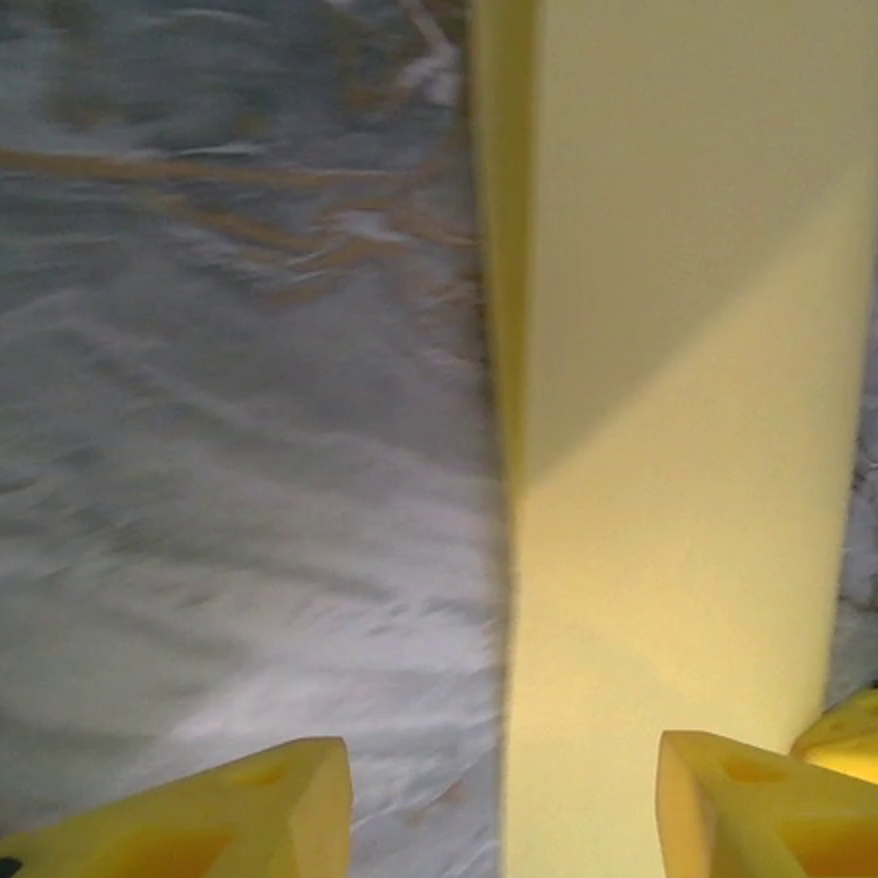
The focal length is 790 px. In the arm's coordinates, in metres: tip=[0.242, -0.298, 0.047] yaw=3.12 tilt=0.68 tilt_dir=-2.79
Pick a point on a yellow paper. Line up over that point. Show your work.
Yellow paper: at (681, 201)
Where the gripper would land: (372, 679)
Gap right in the picture ≈ 0.059 m
Gap up in the picture ≈ 0.072 m
Picture right, in the arm's axes = (cos(yaw), sin(yaw)) = (cos(3.12), sin(3.12)) = (-1.000, 0.022)
Picture up, in the arm's axes = (-sin(yaw), cos(yaw)) = (-0.022, -1.000)
Move = gap right · picture right + gap up · picture up = 0.059 · (-1.000, 0.022) + 0.072 · (-0.022, -1.000) = (-0.061, -0.071) m
Target = tip + move = (0.242, -0.298) + (-0.061, -0.071) = (0.181, -0.369) m
Length of the move = √((-0.061)² + (-0.071)²) = 0.094 m
Lined up before moving (within 0.02 m)? 0.094 ≥ 0.02, so no
